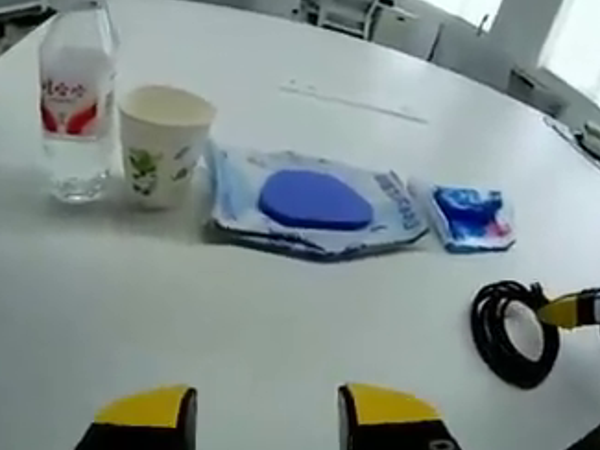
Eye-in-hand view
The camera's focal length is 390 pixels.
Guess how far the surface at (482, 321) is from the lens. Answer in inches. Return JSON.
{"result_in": 12.0}

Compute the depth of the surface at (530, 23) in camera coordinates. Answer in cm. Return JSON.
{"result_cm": 251.7}

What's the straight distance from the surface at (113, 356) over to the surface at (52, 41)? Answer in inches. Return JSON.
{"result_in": 7.8}

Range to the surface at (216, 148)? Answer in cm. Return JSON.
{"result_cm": 33.9}

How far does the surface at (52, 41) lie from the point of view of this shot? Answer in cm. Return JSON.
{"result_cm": 18.8}

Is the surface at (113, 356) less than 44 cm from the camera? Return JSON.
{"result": true}

